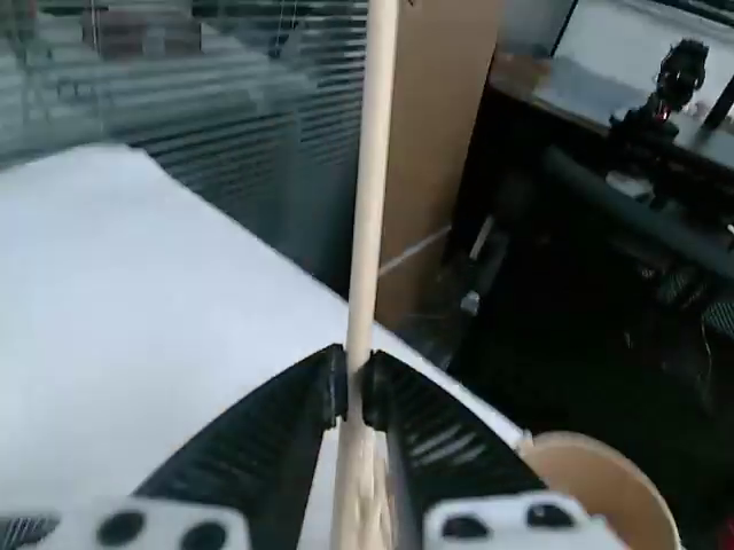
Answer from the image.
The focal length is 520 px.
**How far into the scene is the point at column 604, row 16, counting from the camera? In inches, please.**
74.3 in

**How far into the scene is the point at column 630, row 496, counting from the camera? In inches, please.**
9.7 in

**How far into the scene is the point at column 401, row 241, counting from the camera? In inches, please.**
55.0 in

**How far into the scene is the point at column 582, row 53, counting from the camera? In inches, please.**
77.8 in

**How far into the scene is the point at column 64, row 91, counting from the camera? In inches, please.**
26.0 in

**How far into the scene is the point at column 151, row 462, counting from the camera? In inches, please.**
14.8 in

